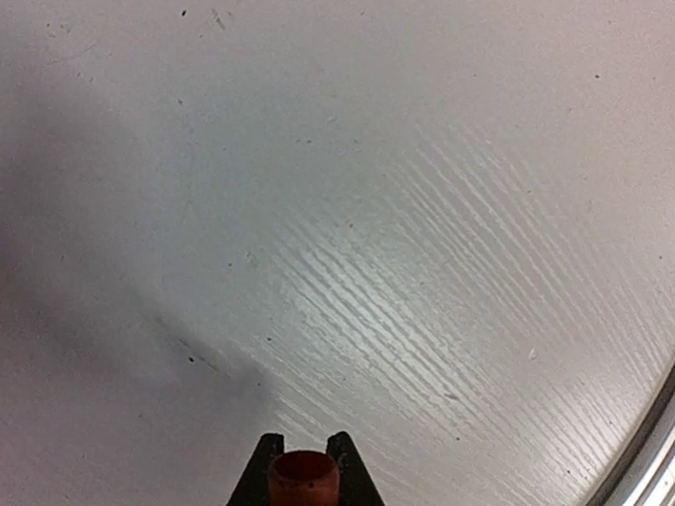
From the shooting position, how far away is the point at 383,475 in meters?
0.136

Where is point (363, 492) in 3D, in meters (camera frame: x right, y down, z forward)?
(0.005, 0.043, 0.071)

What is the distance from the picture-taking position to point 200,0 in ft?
0.376

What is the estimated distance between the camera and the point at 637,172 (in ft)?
0.549

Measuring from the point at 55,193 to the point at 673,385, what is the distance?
277 millimetres

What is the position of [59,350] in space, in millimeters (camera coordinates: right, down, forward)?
(-79, 29, 107)

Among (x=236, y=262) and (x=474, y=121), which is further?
(x=474, y=121)

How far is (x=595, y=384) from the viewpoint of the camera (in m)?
0.162

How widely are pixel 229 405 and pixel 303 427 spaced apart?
0.024m

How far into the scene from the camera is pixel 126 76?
11.0cm

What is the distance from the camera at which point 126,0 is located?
0.108m

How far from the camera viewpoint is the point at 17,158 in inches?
4.00

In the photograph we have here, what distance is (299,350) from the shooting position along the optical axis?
126 millimetres

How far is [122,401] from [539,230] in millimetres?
148

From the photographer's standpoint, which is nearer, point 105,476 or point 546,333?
point 105,476

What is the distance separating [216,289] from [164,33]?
0.077m
